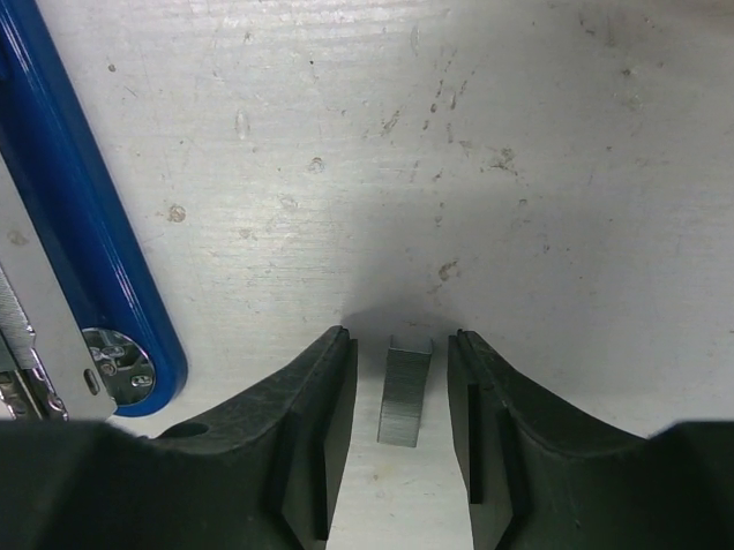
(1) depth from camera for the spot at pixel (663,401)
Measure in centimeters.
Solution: 14.8 cm
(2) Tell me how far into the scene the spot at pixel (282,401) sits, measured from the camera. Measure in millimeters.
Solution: 88 mm
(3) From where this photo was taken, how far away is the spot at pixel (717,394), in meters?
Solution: 0.144 m
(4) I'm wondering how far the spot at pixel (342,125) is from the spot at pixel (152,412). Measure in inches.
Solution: 4.3 in
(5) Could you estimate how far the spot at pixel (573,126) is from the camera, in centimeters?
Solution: 11.9 cm
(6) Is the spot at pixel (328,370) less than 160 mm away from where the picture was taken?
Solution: yes
